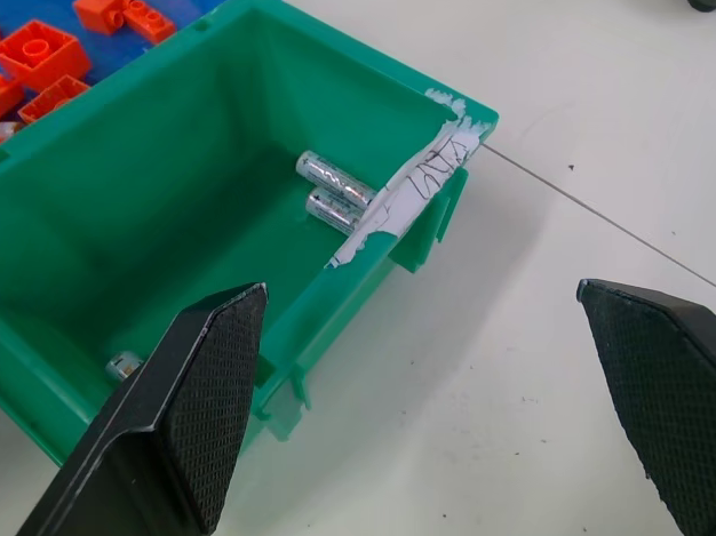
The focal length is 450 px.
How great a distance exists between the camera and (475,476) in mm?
185

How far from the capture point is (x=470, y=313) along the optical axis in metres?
0.219

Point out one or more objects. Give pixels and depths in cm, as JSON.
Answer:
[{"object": "torn label", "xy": [412, 189], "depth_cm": 16.3}]

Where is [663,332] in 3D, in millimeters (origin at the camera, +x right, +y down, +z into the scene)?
(50, 11, 74)

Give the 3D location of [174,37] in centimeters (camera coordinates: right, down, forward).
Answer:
(-8.0, -10.0, 19.3)

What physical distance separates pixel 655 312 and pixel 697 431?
0.76 inches

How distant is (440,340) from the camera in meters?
0.212

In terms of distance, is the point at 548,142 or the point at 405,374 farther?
the point at 548,142

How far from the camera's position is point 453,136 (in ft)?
0.573

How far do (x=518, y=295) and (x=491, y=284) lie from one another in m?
0.014

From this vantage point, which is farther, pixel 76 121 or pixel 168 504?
pixel 76 121

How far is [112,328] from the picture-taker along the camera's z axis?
0.202m

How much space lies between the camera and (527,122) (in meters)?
0.285

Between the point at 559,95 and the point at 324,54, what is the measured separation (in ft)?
0.601

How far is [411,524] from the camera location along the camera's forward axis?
6.89 inches

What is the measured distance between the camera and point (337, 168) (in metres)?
0.238

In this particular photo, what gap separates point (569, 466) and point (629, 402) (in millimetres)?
127
